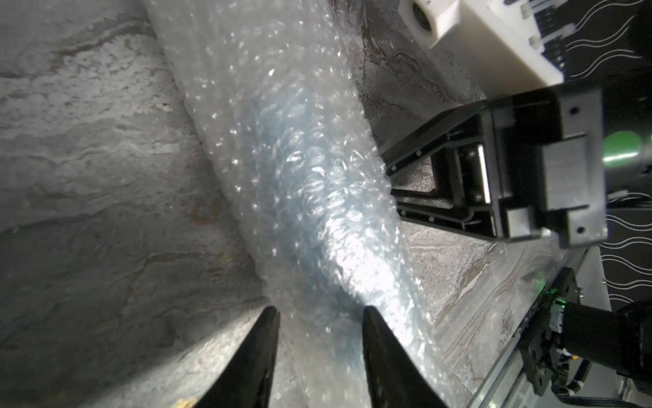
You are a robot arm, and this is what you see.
**If I'm looking through this camera, how far away is the bubble wrap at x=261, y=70? Tell me briefly.**
About 0.09 meters.

**lateral/vertical alignment correction for the bubble wrap
Answer in a sentence.**
Shift it 0.02 meters to the left and 0.09 meters up.

